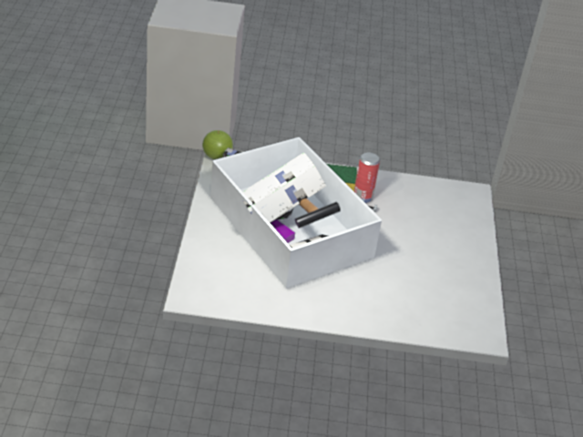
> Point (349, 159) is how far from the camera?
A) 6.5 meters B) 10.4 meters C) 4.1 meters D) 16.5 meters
C
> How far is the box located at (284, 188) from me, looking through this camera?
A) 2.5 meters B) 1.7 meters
A
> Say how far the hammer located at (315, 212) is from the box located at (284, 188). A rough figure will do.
0.1 meters
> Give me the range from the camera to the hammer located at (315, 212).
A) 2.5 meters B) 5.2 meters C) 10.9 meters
A
